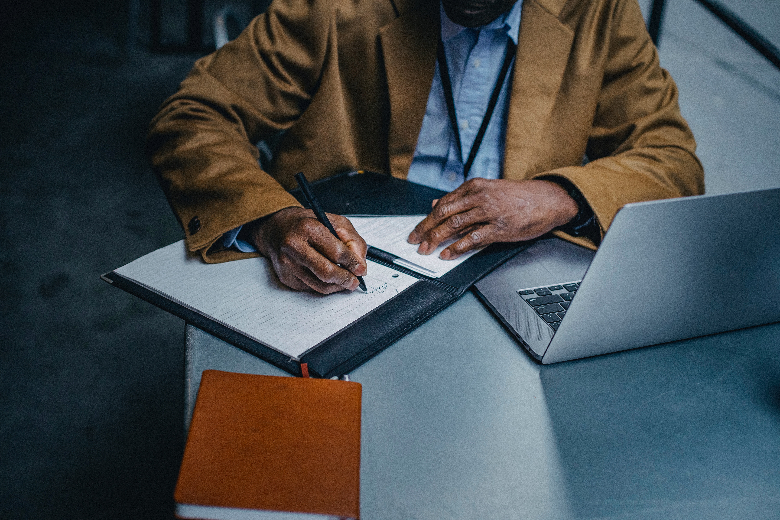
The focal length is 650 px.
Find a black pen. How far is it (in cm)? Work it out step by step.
Position in the image: (320, 214)
Edge pixels: (296, 173), (366, 293)
Size in pixels = √((366 − 296)² + (293 − 173)²) = 139 px
Actual size ≈ 13.7 cm
Distance = focal length × actual size / size in pixels = 650 × 13.7 / 139 = 64.1 cm
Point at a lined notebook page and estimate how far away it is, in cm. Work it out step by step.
Position in the image: (260, 296)
Edge pixels: (114, 270), (414, 282)
Size in pixels = √((414 − 114)² + (282 − 270)²) = 300 px
Actual size ≈ 28.4 cm
Distance = focal length × actual size / size in pixels = 650 × 28.4 / 300 = 61.5 cm
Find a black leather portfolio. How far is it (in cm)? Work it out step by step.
Position in the image: (385, 315)
Edge pixels: (107, 280), (526, 243)
Size in pixels = √((526 − 107)² + (280 − 243)²) = 421 px
Actual size ≈ 40.1 cm
Distance = focal length × actual size / size in pixels = 650 × 40.1 / 421 = 61.9 cm
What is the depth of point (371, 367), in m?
0.557
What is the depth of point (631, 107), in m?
0.910
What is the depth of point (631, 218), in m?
0.477
